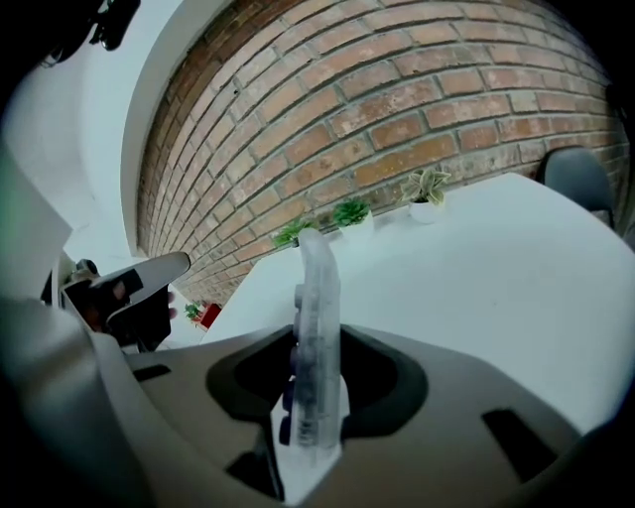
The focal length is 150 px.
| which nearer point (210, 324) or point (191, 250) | point (191, 250) |
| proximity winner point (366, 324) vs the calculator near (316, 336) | the calculator near (316, 336) |
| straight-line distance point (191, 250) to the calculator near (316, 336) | 88.7cm |
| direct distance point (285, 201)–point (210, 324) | 120.3cm |
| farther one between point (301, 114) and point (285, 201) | point (285, 201) |
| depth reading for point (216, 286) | 82.5cm |
